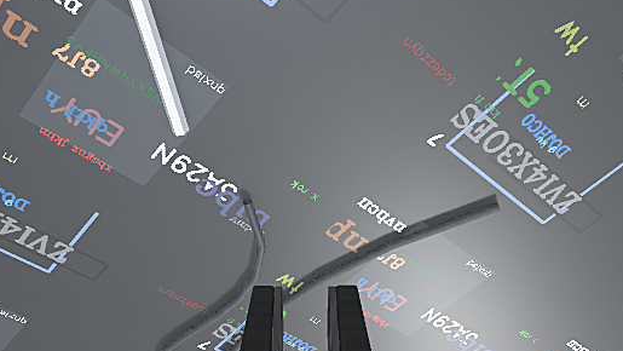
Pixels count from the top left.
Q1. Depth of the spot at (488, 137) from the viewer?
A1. 244 mm.

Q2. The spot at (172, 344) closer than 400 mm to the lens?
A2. Yep.

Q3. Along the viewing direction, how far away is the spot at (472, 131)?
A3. 242 mm.

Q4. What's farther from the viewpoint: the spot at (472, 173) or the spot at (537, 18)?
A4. The spot at (472, 173).

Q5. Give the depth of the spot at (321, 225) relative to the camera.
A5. 265 mm.

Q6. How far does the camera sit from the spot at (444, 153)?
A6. 247 mm.

